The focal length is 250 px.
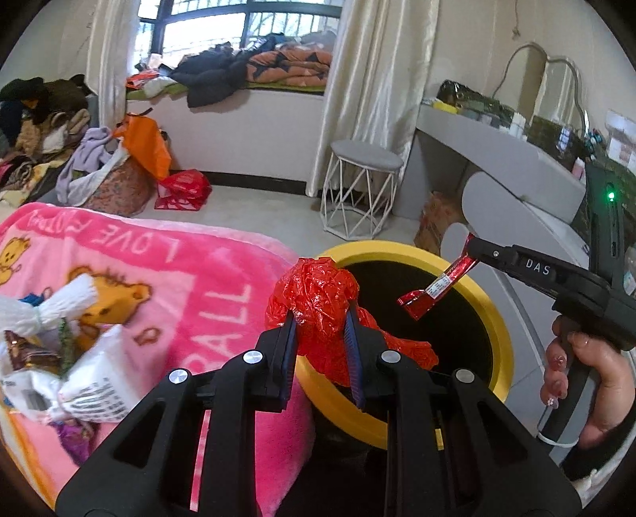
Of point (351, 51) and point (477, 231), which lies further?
point (351, 51)

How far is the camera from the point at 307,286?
11.9cm

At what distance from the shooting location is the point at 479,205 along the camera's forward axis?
0.623 m

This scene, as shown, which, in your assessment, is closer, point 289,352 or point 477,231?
point 289,352

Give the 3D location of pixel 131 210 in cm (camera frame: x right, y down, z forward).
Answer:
(-107.0, -24.7, 109.4)

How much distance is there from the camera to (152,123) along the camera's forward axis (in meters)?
1.009

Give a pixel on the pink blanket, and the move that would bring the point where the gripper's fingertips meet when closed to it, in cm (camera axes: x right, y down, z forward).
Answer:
(167, 278), offset (-18.0, -0.4, 12.3)

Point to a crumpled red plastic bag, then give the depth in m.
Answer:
(318, 296), 0.114 m

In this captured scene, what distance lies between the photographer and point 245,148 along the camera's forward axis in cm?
135.4

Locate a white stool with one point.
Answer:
(364,191)

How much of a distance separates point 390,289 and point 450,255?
552 mm

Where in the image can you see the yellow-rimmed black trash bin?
(493, 314)

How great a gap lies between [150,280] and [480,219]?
796 millimetres

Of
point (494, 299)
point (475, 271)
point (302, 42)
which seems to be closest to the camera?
point (494, 299)

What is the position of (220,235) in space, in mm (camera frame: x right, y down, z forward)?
(-139, -25, 327)

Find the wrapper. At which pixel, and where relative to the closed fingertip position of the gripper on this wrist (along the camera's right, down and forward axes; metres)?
[435,286], offset (0.115, -0.002, 0.088)

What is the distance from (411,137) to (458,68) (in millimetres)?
575

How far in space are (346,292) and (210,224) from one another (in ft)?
4.029

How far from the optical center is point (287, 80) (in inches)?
42.51

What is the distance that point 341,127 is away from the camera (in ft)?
3.712

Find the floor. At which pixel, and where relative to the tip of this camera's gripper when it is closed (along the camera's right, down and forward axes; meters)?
(228, 204), offset (-0.525, -0.320, 1.226)

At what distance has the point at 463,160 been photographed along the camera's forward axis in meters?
1.234

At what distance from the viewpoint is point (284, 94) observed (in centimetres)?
114.4
